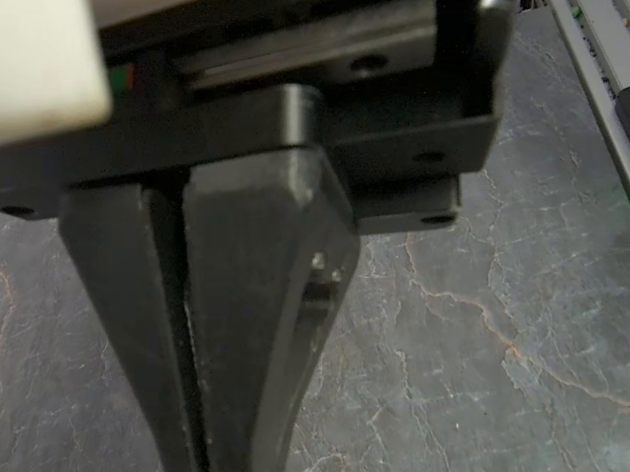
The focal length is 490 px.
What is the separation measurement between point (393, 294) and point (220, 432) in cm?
31.8

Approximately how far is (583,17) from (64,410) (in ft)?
1.905

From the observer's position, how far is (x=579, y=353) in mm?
344

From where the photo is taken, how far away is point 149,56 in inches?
3.45

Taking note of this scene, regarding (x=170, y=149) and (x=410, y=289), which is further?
(x=410, y=289)

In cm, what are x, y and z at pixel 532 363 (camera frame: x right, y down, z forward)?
(13.0, 7.7, 34.5)

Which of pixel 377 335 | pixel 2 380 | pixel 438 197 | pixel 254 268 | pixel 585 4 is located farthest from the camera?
pixel 585 4

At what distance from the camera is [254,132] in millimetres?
82

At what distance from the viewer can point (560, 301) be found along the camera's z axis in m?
0.370

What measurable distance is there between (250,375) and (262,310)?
0.038 ft

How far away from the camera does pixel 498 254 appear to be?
403 mm

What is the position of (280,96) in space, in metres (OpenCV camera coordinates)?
(-0.006, -0.020, 0.082)

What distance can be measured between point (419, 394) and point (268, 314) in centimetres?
28.2

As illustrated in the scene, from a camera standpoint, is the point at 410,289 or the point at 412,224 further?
the point at 410,289

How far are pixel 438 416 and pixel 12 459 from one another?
1.112 ft

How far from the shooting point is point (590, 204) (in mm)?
415

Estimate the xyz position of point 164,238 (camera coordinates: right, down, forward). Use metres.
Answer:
(-0.027, 0.000, 0.087)

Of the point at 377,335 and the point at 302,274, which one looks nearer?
the point at 302,274

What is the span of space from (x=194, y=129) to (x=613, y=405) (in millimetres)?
320

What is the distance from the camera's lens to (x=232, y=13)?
8.4 cm

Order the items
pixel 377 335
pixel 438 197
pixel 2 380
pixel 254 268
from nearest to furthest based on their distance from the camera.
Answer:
pixel 254 268 → pixel 438 197 → pixel 377 335 → pixel 2 380

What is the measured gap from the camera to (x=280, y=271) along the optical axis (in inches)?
3.26

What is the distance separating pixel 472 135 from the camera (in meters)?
0.103
